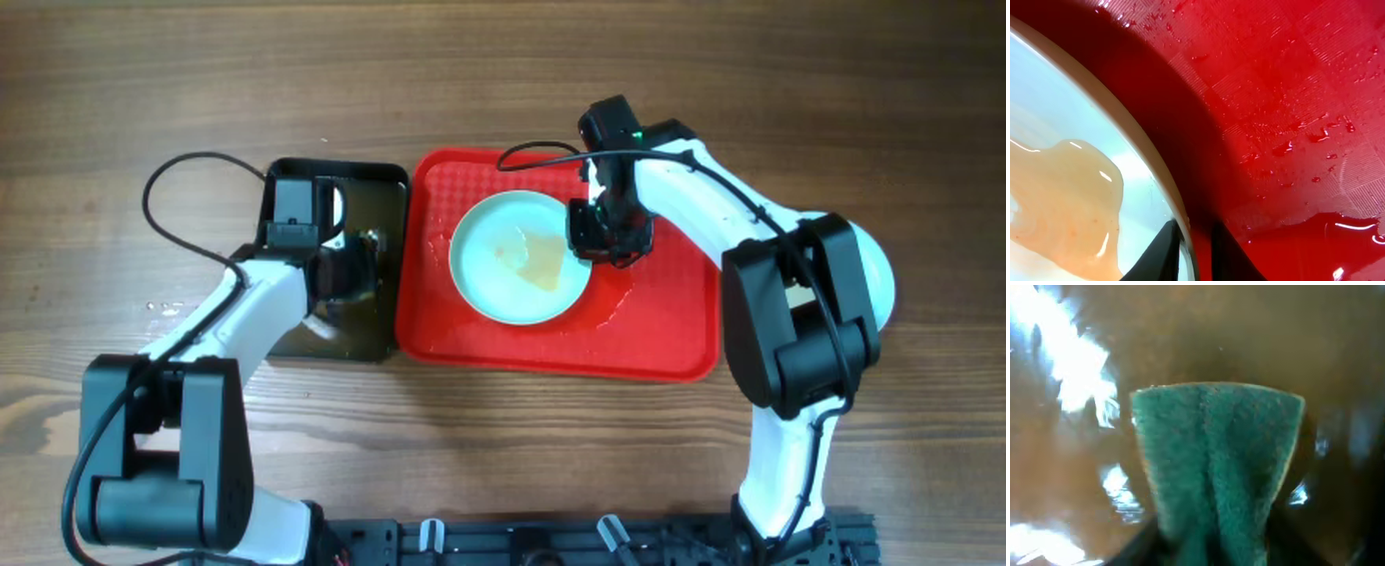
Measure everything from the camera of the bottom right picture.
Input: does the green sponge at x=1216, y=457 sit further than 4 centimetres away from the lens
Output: Yes.
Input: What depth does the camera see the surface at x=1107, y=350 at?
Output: Roughly 9.5 centimetres.
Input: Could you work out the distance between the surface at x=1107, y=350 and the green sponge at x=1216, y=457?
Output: Around 5.5 centimetres, point to point.
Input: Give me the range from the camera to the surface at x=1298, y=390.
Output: Approximately 9.7 centimetres.
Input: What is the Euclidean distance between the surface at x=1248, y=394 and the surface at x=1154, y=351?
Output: Around 3.8 centimetres, point to point.
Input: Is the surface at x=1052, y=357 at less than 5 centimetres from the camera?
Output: No.
